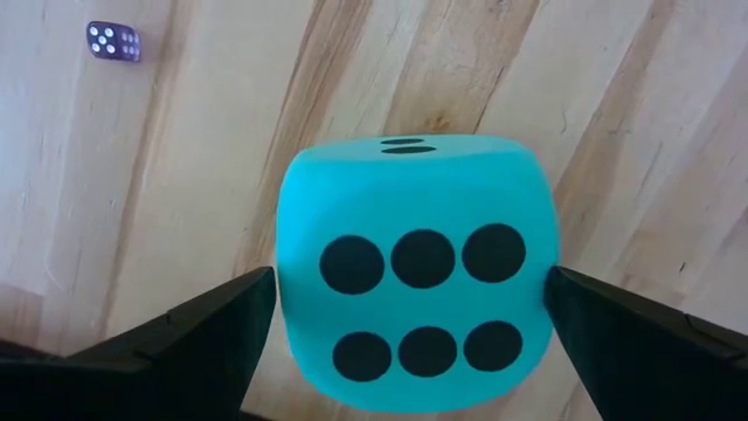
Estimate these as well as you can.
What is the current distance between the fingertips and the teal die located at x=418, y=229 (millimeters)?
20 millimeters.
